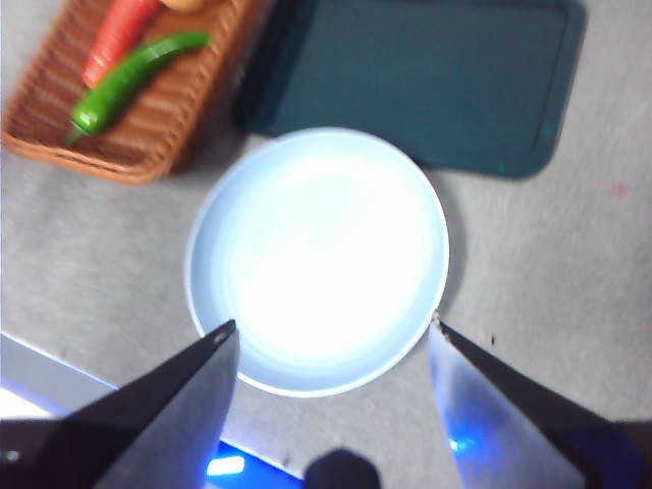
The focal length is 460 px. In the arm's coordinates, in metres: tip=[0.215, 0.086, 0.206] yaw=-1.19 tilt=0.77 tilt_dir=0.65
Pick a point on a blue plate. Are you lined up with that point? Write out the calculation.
Blue plate: pixel (318, 247)
Spot straight below the gripper: (403, 381)
Gap right in the image ~ -0.061 m
Gap up in the image ~ 0.101 m
Image right, in the arm's axes = (cos(yaw), sin(yaw)) = (cos(-1.19), sin(-1.19)) = (0.372, -0.928)
Image up, in the arm's axes = (-sin(yaw), cos(yaw)) = (0.928, 0.372)
Move = gap right * image right + gap up * image up = -0.061 * (0.372, -0.928) + 0.101 * (0.928, 0.372) = (0.071, 0.094) m
Target = tip + move = (0.215, 0.086) + (0.071, 0.094) = (0.286, 0.180) m
Length of the move = sqrt(0.071**2 + 0.094**2) = 0.118 m
Lined up (within 0.02 m)? 0.118 >= 0.02, so no
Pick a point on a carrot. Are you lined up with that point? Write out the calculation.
Carrot: pixel (127, 17)
Spot straight below the gripper: (403, 381)
Gap right in the image ~ -0.240 m
Gap up in the image ~ 0.330 m
Image right, in the arm's axes = (cos(yaw), sin(yaw)) = (cos(-1.19), sin(-1.19)) = (0.372, -0.928)
Image up, in the arm's axes = (-sin(yaw), cos(yaw)) = (0.928, 0.372)
Move = gap right * image right + gap up * image up = -0.240 * (0.372, -0.928) + 0.330 * (0.928, 0.372) = (0.217, 0.345) m
Target = tip + move = (0.215, 0.086) + (0.217, 0.345) = (0.432, 0.431) m
Length of the move = sqrt(0.217**2 + 0.345**2) = 0.408 m
Lined up (within 0.02 m)? 0.408 >= 0.02, so no
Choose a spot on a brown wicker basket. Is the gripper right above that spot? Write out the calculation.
Brown wicker basket: pixel (155, 122)
Spot straight below the gripper: (403, 381)
Gap right in the image ~ -0.218 m
Gap up in the image ~ 0.233 m
Image right, in the arm's axes = (cos(yaw), sin(yaw)) = (cos(-1.19), sin(-1.19)) = (0.372, -0.928)
Image up, in the arm's axes = (-sin(yaw), cos(yaw)) = (0.928, 0.372)
Move = gap right * image right + gap up * image up = -0.218 * (0.372, -0.928) + 0.233 * (0.928, 0.372) = (0.135, 0.289) m
Target = tip + move = (0.215, 0.086) + (0.135, 0.289) = (0.350, 0.375) m
Length of the move = sqrt(0.135**2 + 0.289**2) = 0.319 m
Lined up (within 0.02 m)? 0.319 >= 0.02, so no
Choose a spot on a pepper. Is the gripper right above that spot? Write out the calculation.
Pepper: pixel (98, 109)
Spot straight below the gripper: (403, 381)
Gap right in the image ~ -0.260 m
Gap up in the image ~ 0.236 m
Image right, in the arm's axes = (cos(yaw), sin(yaw)) = (cos(-1.19), sin(-1.19)) = (0.372, -0.928)
Image up, in the arm's axes = (-sin(yaw), cos(yaw)) = (0.928, 0.372)
Move = gap right * image right + gap up * image up = -0.260 * (0.372, -0.928) + 0.236 * (0.928, 0.372) = (0.122, 0.329) m
Target = tip + move = (0.215, 0.086) + (0.122, 0.329) = (0.337, 0.415) m
Length of the move = sqrt(0.122**2 + 0.329**2) = 0.351 m
Lined up (within 0.02 m)? 0.351 >= 0.02, so no
